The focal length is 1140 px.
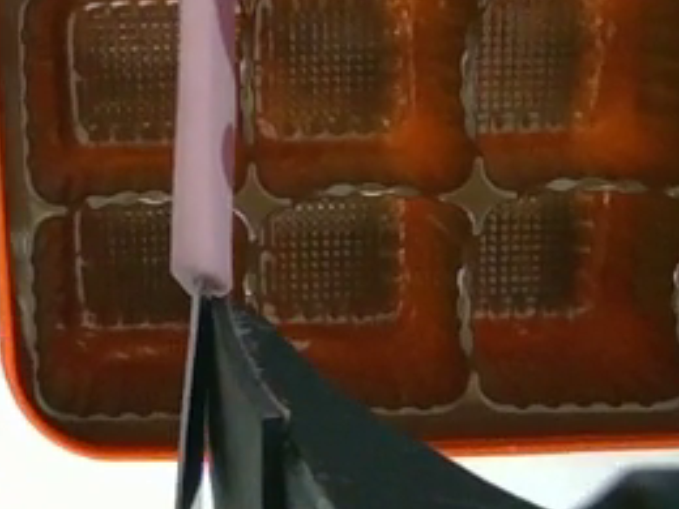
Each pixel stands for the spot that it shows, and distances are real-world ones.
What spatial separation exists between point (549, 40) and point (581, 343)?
0.196 feet

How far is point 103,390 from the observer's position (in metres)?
0.226

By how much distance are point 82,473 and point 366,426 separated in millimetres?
193

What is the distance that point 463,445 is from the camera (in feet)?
0.746

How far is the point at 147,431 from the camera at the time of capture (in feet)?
0.721

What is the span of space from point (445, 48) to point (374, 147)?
0.023m

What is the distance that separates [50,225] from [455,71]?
0.272 feet

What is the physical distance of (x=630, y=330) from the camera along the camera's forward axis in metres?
0.240

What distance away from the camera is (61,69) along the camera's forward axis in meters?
0.210

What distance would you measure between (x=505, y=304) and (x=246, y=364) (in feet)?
0.420

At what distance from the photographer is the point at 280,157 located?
0.223 m

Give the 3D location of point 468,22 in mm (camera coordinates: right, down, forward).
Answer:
(23, -44, 221)

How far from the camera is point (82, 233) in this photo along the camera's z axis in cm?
22.2

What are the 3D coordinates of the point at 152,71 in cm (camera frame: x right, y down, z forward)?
(-3.6, -3.5, 21.6)

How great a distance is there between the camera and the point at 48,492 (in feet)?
0.909

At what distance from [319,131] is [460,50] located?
3.1 cm

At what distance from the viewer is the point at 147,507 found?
0.927 ft

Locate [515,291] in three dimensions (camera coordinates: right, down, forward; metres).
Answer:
(0.033, 0.007, 0.236)
